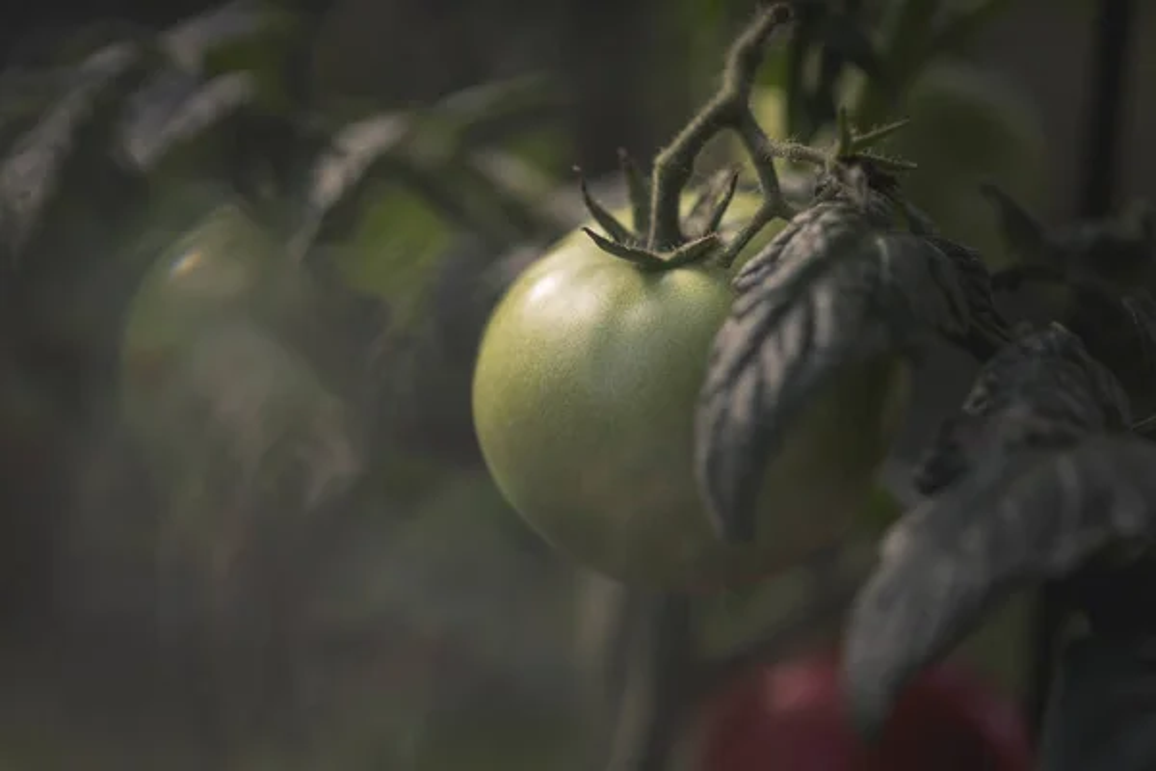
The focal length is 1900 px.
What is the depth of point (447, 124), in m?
0.451
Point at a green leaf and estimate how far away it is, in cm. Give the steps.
Location: (1000, 507)
Edge pixels: (854, 708), (1108, 372)
Apparent size = sqrt((1108 - 854)^2 + (708 - 372)^2) = 421 px
Real size: about 5.6 cm
Distance = focal length * real size / apparent size = 1900 * 5.6 / 421 = 25.3 cm
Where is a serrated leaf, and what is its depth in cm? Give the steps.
Location: (812, 338)
Edge pixels: (700, 480), (900, 234)
Apparent size = sqrt((900 - 700)^2 + (480 - 234)^2) = 317 px
Real size: about 4.5 cm
Distance = focal length * real size / apparent size = 1900 * 4.5 / 317 = 27.0 cm
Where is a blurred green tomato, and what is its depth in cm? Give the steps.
Location: (970, 151)
Edge pixels: (956, 64), (993, 265)
Apparent size = sqrt((993 - 956)^2 + (265 - 64)^2) = 204 px
Real size: about 5.2 cm
Distance = focal length * real size / apparent size = 1900 * 5.2 / 204 = 48.4 cm
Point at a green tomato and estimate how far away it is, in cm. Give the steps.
Location: (634, 423)
Edge pixels: (484, 345), (846, 515)
Apparent size = sqrt((846 - 484)^2 + (515 - 345)^2) = 400 px
Real size: about 6.5 cm
Distance = focal length * real size / apparent size = 1900 * 6.5 / 400 = 30.9 cm
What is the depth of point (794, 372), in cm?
26.5
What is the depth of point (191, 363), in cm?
52.0
